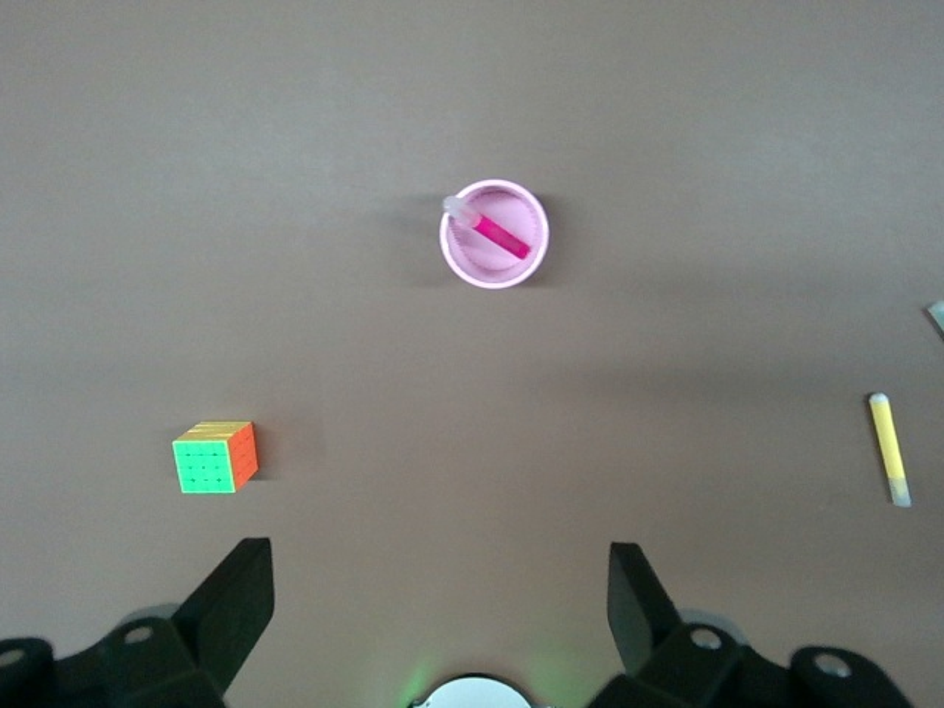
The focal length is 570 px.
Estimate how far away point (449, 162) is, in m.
0.556
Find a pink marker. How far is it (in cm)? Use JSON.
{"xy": [457, 207], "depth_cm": 46.2}
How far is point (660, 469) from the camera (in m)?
0.623
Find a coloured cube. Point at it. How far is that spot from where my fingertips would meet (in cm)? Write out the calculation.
Where the fingertips would meet: at (440, 576), depth ~ 16.4 cm
Coloured cube: at (214, 453), depth ~ 58.5 cm
Forward = object depth - fingertip depth = 58.5 - 16.4 = 42.1 cm
Right of the fingertips ~ -25.8 cm
Down from the fingertips ~ 3.4 cm
Distance = sqrt(forward**2 + right**2 + down**2) = sqrt(42.1**2 + (-25.8)**2 + 3.4**2) = 49.5 cm
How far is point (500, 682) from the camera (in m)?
0.693
